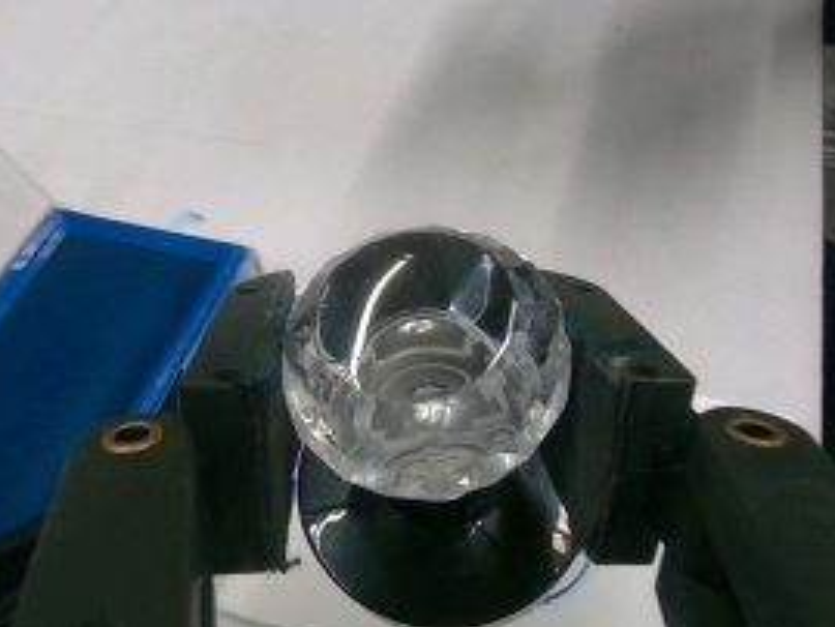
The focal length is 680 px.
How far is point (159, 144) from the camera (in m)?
0.295
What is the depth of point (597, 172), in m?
0.258
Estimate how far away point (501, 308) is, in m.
0.090
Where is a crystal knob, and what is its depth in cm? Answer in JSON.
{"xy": [426, 352], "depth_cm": 8.7}
